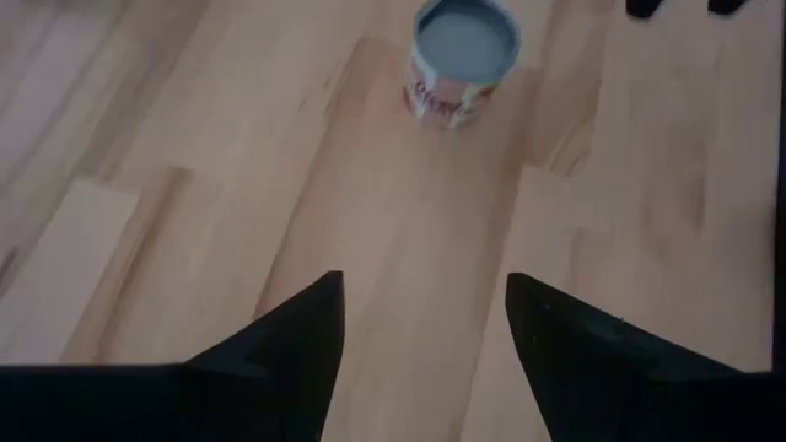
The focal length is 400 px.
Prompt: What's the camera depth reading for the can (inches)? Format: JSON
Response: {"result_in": 9.6}

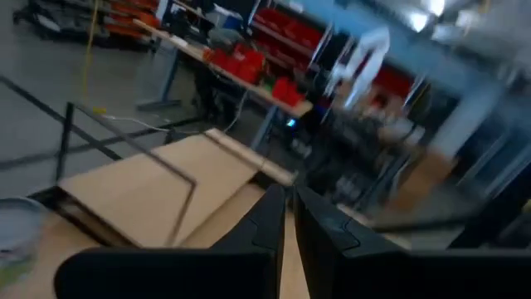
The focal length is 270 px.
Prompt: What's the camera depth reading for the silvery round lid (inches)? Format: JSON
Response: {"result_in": 11.7}

